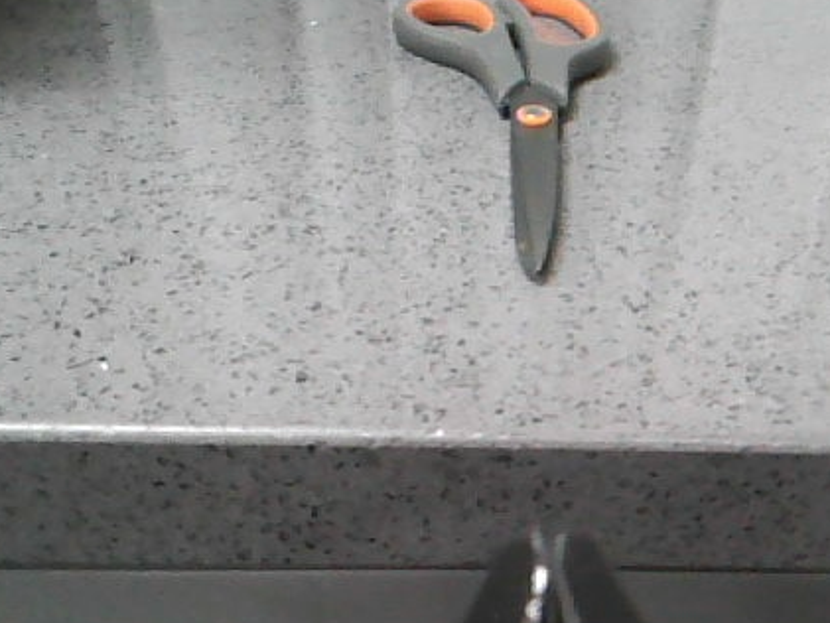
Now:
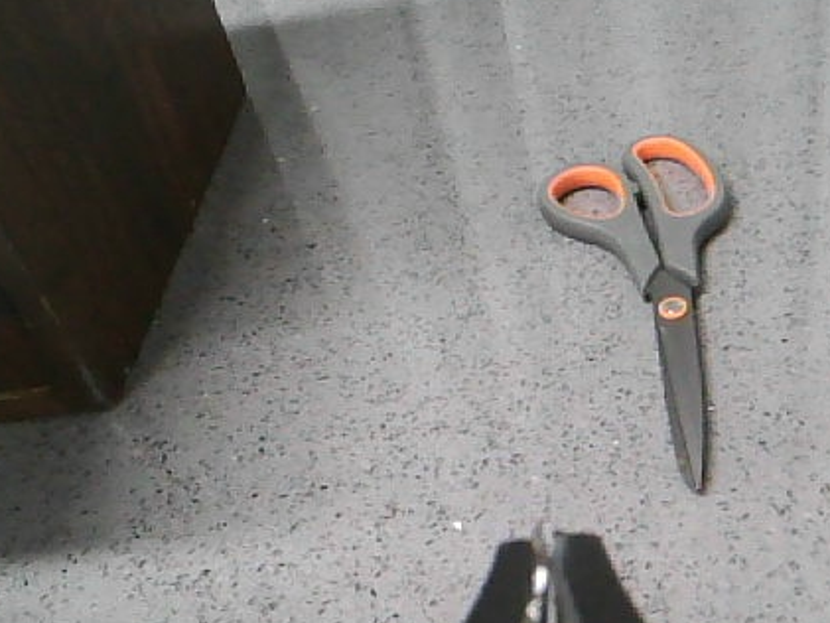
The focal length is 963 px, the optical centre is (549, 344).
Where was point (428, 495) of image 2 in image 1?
[185, 249]
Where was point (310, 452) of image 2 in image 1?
[36, 193]
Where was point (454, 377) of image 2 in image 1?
[251, 151]
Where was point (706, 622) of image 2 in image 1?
[527, 401]
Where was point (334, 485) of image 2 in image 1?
[57, 227]
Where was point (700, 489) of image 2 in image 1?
[540, 281]
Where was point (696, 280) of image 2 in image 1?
[565, 103]
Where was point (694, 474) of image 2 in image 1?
[535, 260]
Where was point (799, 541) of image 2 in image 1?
[653, 337]
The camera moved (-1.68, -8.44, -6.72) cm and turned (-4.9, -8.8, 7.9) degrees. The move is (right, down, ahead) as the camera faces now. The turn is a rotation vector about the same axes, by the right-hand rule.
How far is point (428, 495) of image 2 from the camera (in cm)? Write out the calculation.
In image 1: (185, 249)
Lens distortion: small
Corrected for the turn = (185, 249) rotated by (4.9, 8.8, -7.9) degrees = (328, 211)
Shift in y = 211 - 495 = -284 px
Pixels from centre = 211 - 344 = -133 px
Depth = (focal length * move down - pixels from centre * move ahead) / shift = (963 * (-8.44) - (-133) * (-6.72)) / (-284) = (-8127.72 - 893.76) / (-284) = -9021.48 / (-284) = 31.8 cm
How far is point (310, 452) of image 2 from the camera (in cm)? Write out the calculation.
In image 1: (36, 193)
Lens distortion: small
Corrected for the turn = (36, 193) rotated by (4.9, 8.8, -7.9) degrees = (187, 179)
Shift in y = 179 - 452 = -273 px
Pixels from centre = 179 - 344 = -165 px
Depth = (focal length * move down - pixels from centre * move ahead) / shift = (963 * (-8.44) - (-165) * (-6.72)) / (-273) = (-8127.72 - 1108.8) / (-273) = -9236.52 / (-273) = 33.8 cm
